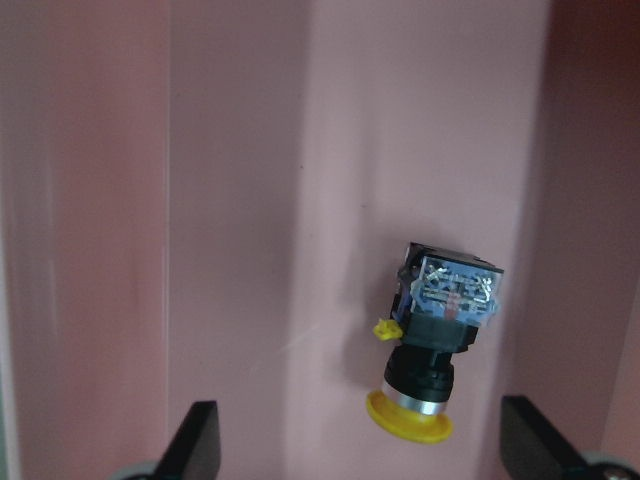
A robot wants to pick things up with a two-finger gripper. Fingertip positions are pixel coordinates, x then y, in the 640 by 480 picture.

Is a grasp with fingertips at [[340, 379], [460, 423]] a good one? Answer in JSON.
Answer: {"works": true}

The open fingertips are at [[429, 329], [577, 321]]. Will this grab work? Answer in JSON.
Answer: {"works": false, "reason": "finger_hits_object"}

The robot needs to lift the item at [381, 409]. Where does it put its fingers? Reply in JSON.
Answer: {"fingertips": [[344, 316], [479, 342]]}

